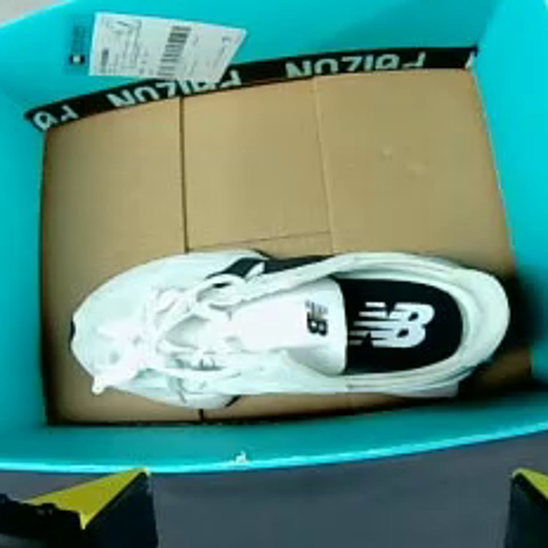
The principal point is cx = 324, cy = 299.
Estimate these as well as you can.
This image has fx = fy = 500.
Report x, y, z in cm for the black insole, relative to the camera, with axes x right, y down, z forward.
[4.6, 1.7, 31.8]
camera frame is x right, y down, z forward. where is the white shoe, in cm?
[-8.0, 1.9, 28.9]
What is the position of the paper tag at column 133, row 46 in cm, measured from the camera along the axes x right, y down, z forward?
[-14.4, -18.2, 30.5]
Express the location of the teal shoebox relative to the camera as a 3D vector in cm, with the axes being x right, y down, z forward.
[1.1, -20.1, 30.6]
